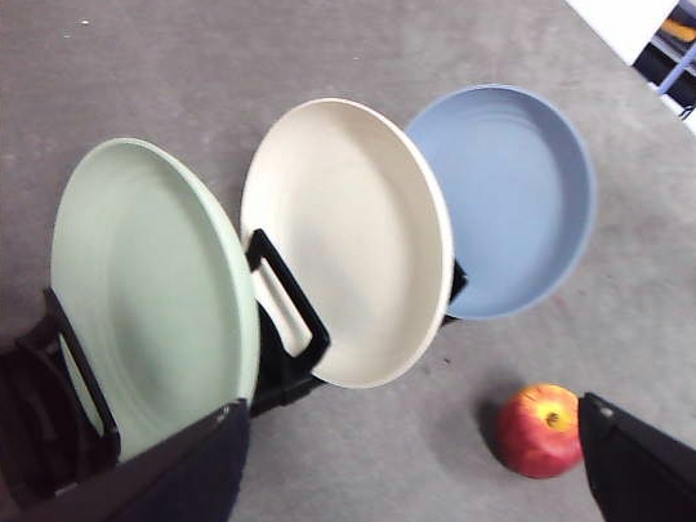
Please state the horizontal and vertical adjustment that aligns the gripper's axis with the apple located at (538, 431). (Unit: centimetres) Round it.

right by 9 centimetres and down by 18 centimetres

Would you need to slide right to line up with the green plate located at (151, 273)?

no

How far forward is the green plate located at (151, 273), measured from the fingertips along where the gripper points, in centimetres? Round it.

24 centimetres

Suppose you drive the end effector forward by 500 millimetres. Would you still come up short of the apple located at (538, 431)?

no

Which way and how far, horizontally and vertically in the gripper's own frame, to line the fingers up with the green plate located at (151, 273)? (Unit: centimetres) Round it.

left by 16 centimetres and down by 4 centimetres

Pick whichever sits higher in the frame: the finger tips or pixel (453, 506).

the finger tips

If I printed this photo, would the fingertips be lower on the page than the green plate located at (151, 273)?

yes

